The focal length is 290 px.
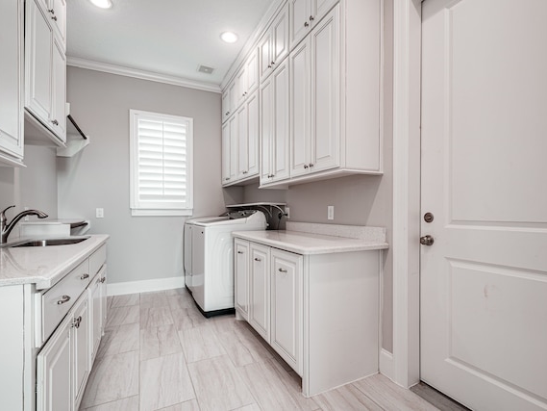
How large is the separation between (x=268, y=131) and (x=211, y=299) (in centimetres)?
171

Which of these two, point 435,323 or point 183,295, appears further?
point 183,295

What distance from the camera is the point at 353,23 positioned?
1738mm

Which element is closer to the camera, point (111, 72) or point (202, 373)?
point (202, 373)

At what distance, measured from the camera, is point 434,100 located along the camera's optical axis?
5.34 feet

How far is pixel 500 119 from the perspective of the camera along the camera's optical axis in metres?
1.33

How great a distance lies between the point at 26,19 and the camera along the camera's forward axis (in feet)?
4.99

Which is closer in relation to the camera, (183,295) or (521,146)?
(521,146)

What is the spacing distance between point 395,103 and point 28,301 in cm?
194

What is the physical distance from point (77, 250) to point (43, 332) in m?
0.65

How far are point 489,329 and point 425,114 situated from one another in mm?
1198

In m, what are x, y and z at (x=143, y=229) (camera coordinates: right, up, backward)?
(-1.68, -0.31, -3.76)

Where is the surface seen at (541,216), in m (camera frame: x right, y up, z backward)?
(1.15, -0.05, -1.19)

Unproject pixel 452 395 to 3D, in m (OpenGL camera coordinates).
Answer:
(0.98, -1.03, -1.53)

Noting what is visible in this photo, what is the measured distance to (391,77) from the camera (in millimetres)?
1752

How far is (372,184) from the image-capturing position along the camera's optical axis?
1.91 m

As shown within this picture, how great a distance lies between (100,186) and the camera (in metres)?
3.55

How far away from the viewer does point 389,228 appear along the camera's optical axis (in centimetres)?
176

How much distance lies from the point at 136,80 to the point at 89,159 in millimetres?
1171

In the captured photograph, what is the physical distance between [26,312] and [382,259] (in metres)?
1.73

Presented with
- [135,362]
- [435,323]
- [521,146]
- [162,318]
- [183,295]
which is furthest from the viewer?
[183,295]

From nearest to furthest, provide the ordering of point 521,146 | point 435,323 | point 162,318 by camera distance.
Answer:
1. point 521,146
2. point 435,323
3. point 162,318

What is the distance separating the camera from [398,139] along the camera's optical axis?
170cm
